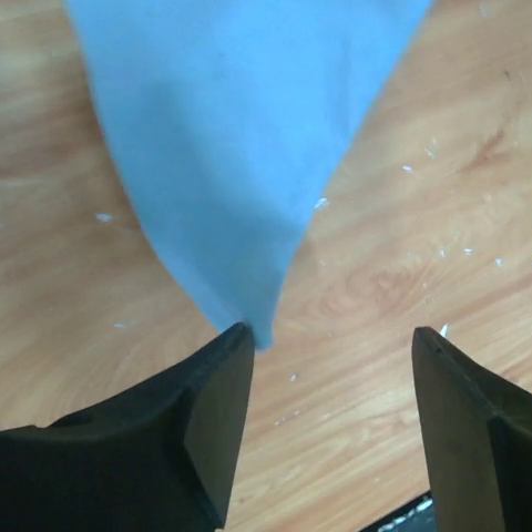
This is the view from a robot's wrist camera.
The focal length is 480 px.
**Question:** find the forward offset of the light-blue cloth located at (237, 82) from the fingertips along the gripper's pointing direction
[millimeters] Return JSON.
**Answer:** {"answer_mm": 51}

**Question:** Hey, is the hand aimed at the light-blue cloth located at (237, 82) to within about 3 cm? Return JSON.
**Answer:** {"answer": false}

